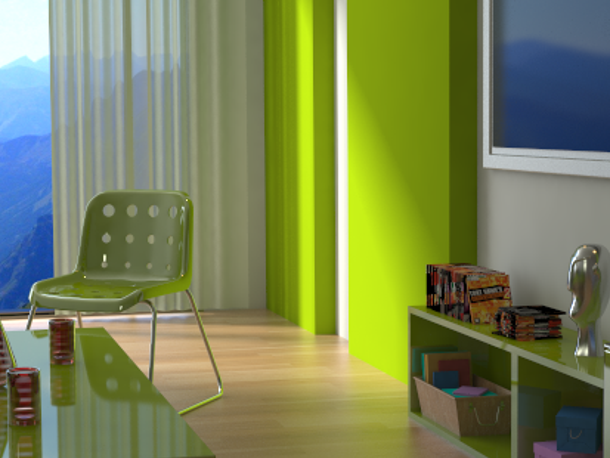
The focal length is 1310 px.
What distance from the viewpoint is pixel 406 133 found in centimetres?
497

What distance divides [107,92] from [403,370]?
2385 mm

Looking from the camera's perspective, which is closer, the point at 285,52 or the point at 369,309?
the point at 369,309

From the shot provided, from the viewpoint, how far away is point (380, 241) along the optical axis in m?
5.29

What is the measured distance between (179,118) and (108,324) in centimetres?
111

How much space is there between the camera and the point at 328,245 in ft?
20.3

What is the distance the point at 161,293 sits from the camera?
4.53 m

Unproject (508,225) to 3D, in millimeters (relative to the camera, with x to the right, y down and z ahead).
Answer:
(662, -13, 4400)

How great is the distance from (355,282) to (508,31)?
1.64 metres

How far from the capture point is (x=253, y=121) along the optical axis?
695 centimetres

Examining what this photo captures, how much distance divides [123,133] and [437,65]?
2388mm

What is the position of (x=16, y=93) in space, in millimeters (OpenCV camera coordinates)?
(-2807, -1322, 12568)

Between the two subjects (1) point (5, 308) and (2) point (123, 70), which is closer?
(2) point (123, 70)

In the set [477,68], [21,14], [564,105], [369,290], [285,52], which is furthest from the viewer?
[21,14]

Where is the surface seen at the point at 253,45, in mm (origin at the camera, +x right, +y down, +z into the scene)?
(-274, -971, 6915)

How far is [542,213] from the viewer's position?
417 cm

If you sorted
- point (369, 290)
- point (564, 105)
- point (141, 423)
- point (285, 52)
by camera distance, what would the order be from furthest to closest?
point (285, 52)
point (369, 290)
point (564, 105)
point (141, 423)

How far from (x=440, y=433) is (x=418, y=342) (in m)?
0.37

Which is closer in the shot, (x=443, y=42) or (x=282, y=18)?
(x=443, y=42)

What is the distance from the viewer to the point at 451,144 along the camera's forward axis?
181 inches

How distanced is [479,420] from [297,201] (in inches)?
95.0

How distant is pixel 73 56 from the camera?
6546 millimetres

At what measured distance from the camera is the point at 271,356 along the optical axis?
5.63 m
